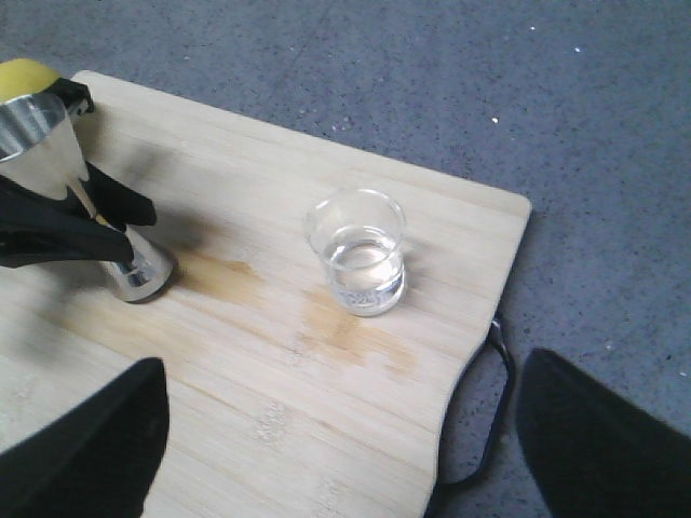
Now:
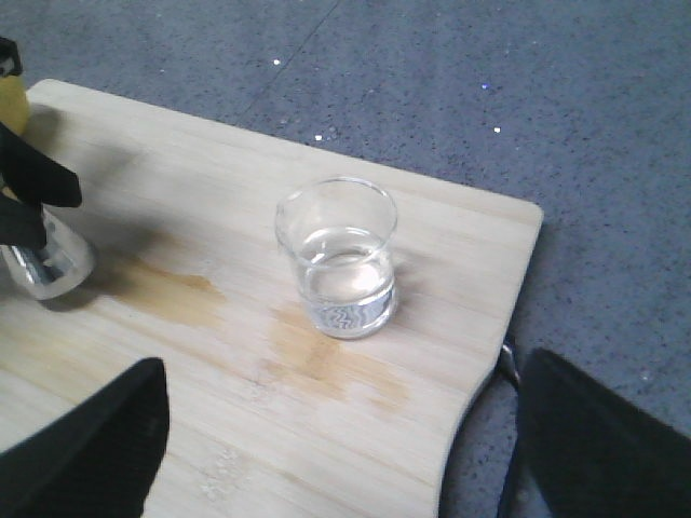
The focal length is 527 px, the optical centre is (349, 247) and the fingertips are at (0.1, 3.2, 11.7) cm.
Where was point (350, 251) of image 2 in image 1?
[367, 243]
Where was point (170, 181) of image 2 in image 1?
[207, 174]
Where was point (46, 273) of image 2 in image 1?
[134, 280]
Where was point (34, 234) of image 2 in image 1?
[124, 251]
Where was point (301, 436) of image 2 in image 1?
[332, 393]
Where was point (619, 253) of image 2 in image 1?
[596, 238]
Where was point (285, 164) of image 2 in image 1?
[306, 158]
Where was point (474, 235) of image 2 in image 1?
[471, 226]
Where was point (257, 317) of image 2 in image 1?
[291, 297]
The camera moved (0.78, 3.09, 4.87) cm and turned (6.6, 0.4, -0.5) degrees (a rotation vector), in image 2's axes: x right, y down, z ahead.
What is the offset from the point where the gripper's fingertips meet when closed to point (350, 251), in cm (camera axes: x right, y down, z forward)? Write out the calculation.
In image 1: (367, 243)
Lens distortion: small
Without the rotation = (367, 243) rotated by (-6.6, -0.4, 0.5) degrees = (363, 304)
Shift in y = 304 - 251 = 53 px
Pixels from centre = 304 - 247 = 57 px
Depth = (focal length · move down - pixels from centre · move ahead) / shift = (527 · 3.09 - 57 · 4.87) / 53 = (1628.43 - 277.59) / 53 = 1350.84 / 53 = 25.5 cm
Right of the camera = (x - centre x) · depth / focal length = (350 - 349) · 25.5 / 527 = 0.0 cm
Down from the camera = (y - centre y) · depth / focal length = (251 - 247) · 25.5 / 527 = 0.2 cm
From the fingertips = (right, down, depth) - fingertips = (0.0, 0.2, 25.5) - (0.1, 3.2, 11.7) = (-0.1, -3.0, 13.8) cm
If I closed now, would that point be between the fingertips? no
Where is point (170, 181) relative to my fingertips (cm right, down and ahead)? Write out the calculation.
In image 1: (207, 174)
Lens distortion: small
Without the rotation = (207, 174) rotated by (-6.6, -0.4, 0.5) degrees = (205, 234)
Shift in y = 234 - 181 = 53 px
Pixels from centre = 234 - 247 = -13 px
Depth = (focal length · move down - pixels from centre · move ahead) / shift = (527 · 3.09 - (-13) · 4.87) / 53 = (1628.43 - (-63.31)) / 53 = 1691.74 / 53 = 31.9 cm
Right of the camera = (x - centre x) · depth / focal length = (170 - 349) · 31.9 / 527 = -10.8 cm
Down from the camera = (y - centre y) · depth / focal length = (181 - 247) · 31.9 / 527 = -4.0 cm
From the fingertips = (right, down, depth) - fingertips = (-10.8, -4.0, 31.9) - (0.1, 3.2, 11.7) = (-10.9, -7.2, 20.2) cm
If I closed now, would that point be between the fingertips? no
